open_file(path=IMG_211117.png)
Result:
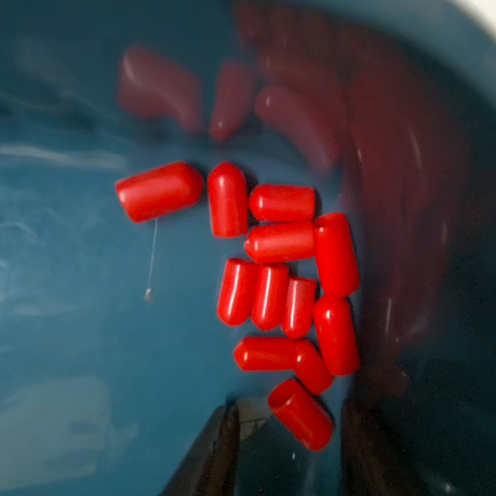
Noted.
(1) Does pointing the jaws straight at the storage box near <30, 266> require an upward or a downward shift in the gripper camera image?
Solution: up
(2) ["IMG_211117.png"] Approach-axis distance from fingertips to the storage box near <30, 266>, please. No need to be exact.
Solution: 7mm
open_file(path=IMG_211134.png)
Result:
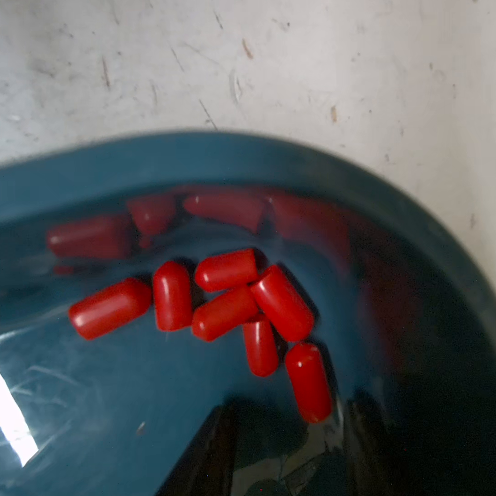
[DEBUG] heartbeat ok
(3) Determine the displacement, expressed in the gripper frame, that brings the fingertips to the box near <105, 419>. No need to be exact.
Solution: 53mm to the left, 6mm up and 3mm back
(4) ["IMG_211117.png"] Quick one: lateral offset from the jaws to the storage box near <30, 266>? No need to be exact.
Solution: 67mm to the left
